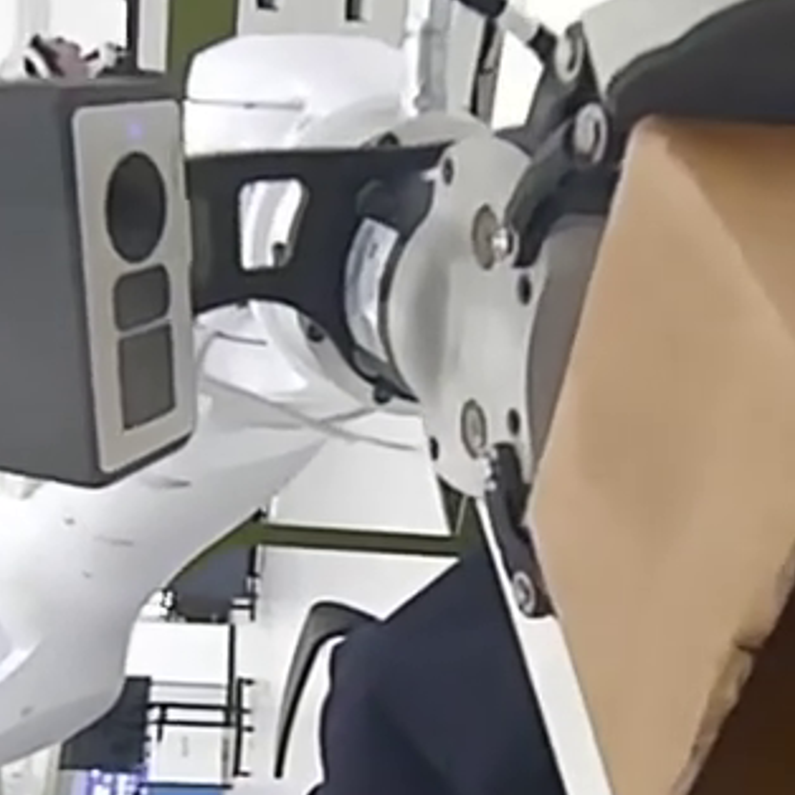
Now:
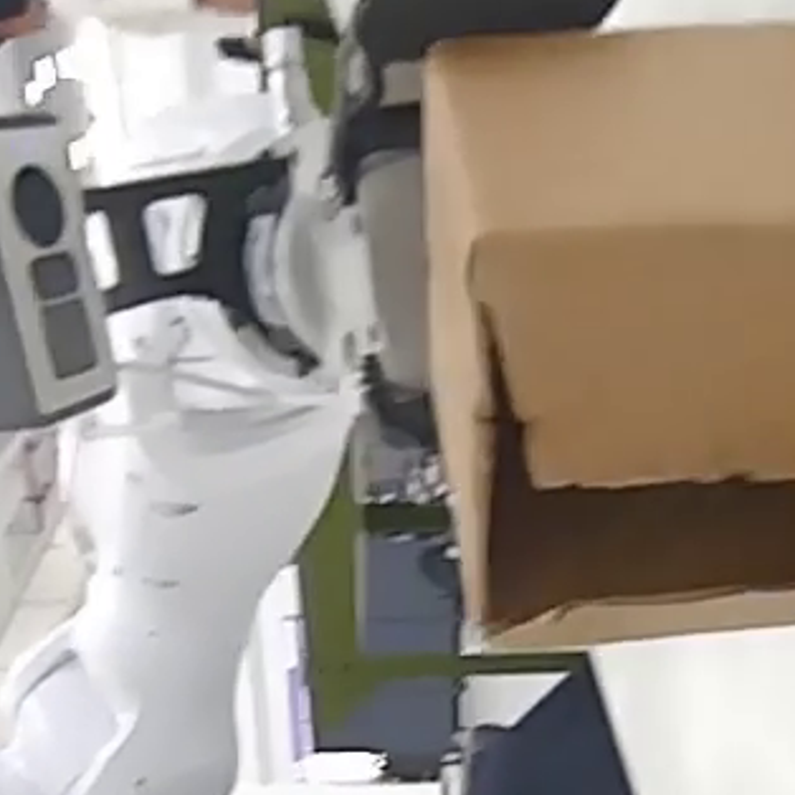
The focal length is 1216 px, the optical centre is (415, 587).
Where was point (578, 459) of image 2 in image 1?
moved
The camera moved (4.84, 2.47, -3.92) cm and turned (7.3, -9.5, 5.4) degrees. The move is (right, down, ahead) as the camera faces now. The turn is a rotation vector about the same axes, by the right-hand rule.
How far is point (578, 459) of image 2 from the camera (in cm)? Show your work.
Match in image 1: it moved, so can't triangulate
Estimated depth ≈ 17.7 cm
